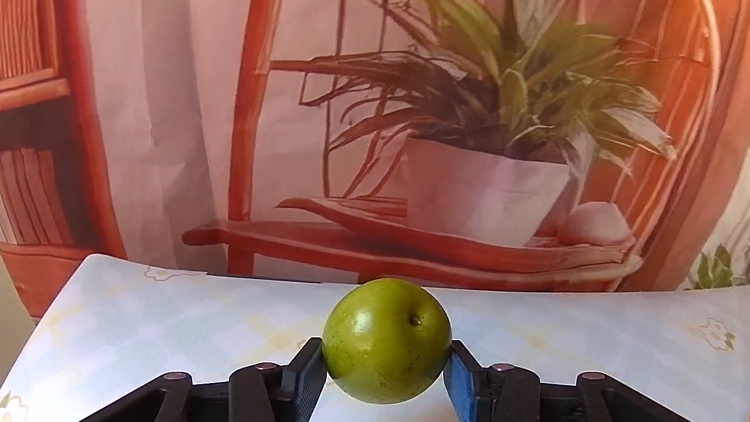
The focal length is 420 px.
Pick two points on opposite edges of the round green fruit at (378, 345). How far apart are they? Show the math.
True size ≈ 4.5 cm
Opposite edges: (331, 378), (440, 305)
Size in pixels = √((440 - 331)² + (378 - 305)²) = 131 px
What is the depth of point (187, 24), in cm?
23.5
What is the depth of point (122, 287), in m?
0.24
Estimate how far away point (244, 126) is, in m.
0.29
